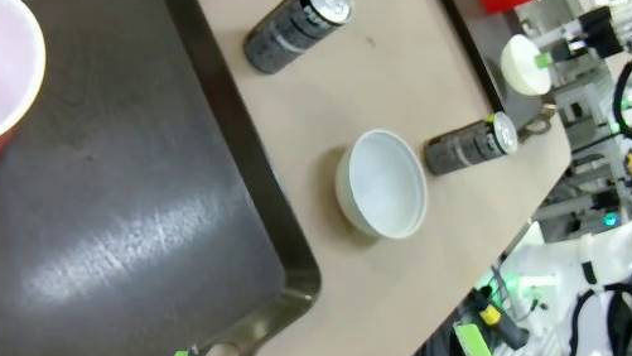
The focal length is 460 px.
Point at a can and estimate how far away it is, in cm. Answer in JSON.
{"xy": [318, 6], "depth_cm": 35.7}
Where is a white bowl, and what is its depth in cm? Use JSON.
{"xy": [382, 193], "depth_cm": 50.2}
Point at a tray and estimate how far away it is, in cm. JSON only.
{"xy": [130, 235], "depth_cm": 32.7}
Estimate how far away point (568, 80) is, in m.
2.499
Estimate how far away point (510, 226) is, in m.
0.684
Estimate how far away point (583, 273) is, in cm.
81.2
